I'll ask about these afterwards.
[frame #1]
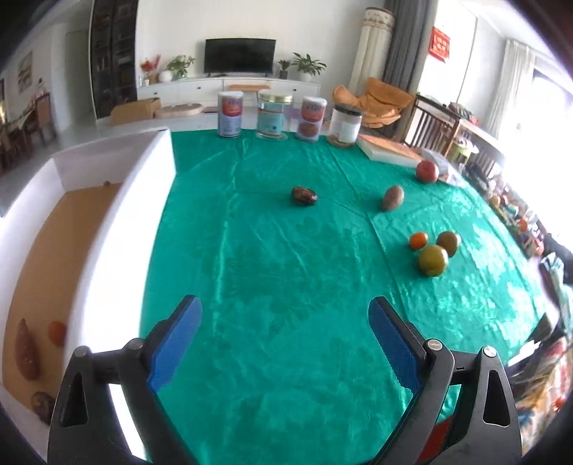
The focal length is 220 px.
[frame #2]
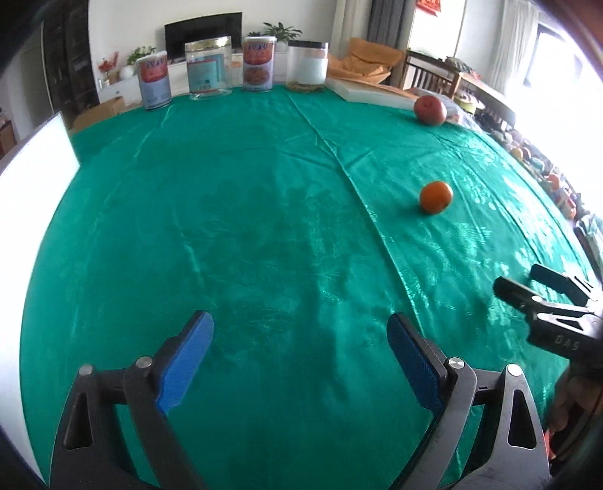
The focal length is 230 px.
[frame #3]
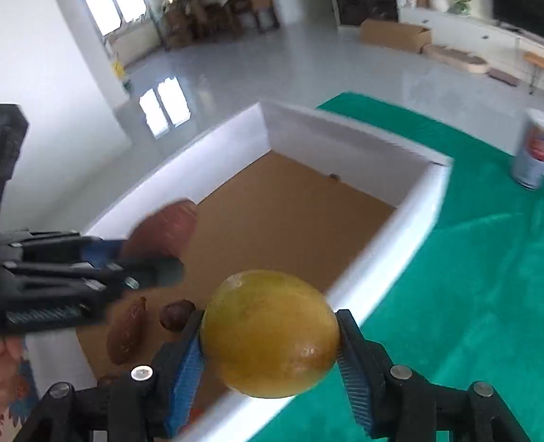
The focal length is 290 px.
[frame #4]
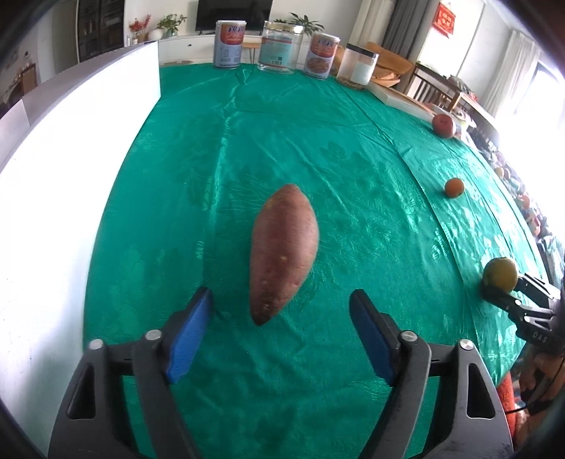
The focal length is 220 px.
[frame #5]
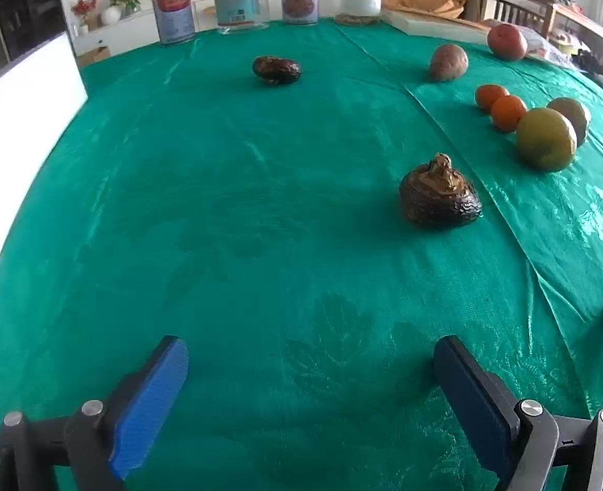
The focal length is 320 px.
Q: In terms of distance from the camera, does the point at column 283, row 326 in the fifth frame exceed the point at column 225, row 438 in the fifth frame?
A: yes
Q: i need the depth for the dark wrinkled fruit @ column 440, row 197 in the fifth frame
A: The dark wrinkled fruit @ column 440, row 197 in the fifth frame sits about 13.2 cm away.
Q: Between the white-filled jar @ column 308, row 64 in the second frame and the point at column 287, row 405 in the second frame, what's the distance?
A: approx 50.2 cm
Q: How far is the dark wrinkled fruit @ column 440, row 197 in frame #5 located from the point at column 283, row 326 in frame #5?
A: Roughly 8.8 cm.
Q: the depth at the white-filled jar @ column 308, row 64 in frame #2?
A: Close to 34.5 cm.
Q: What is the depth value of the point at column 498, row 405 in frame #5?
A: 6.6 cm from the camera.
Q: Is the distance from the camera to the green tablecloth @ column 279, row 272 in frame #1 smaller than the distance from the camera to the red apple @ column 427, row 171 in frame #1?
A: yes
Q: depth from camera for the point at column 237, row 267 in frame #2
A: Roughly 14.4 cm.
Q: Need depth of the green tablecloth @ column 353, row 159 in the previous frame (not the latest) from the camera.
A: It's 22.9 cm away.
